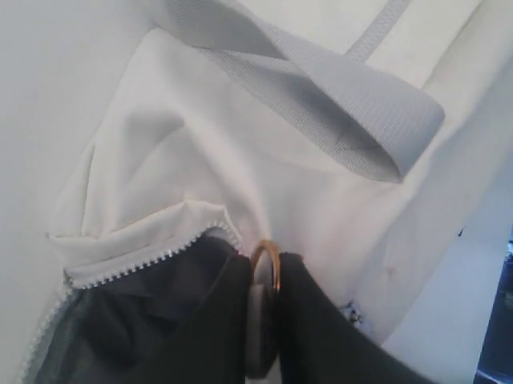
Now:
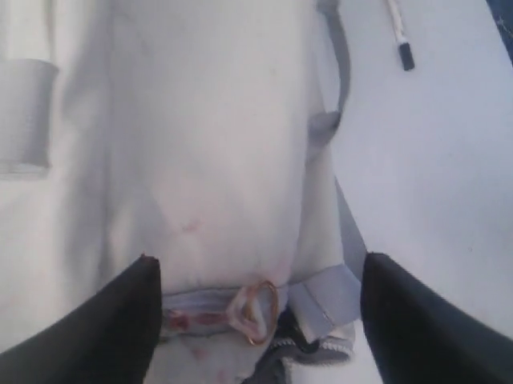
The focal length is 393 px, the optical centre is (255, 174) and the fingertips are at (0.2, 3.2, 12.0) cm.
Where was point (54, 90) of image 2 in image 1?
[435, 136]
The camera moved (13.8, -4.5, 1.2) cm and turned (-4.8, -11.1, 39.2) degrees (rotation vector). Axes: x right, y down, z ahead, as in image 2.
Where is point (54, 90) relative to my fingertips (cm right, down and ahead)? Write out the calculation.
Same point in image 1: (435, 136)
Lens distortion: small
Without the rotation = (435, 136) rotated by (4.8, 11.1, -39.2) degrees = (449, -48)
Shift in x = 449 − 54 = 395 px
Pixels from centre = 449 − 255 = 194 px
Depth = (focal length × move right − pixels from centre × move ahead) ÷ shift = (393 × 13.8 − 194 × 1.2) ÷ 395 = (5423.4 − 232.8) ÷ 395 = 5190.6 ÷ 395 = 13.1 cm
Right of the camera = (x − centre x) × depth ÷ focal length = (54 − 255) × 13.1 ÷ 393 = -6.7 cm
Down from the camera = (y − centre y) × depth ÷ focal length = (90 − 174) × 13.1 ÷ 393 = -2.8 cm
Offset = (right, down, depth) − fingertips = (-6.7, -2.8, 13.1) − (0.2, 3.2, 12.0) = (-6.9, -6.0, 1.1) cm
Between the fingers? no
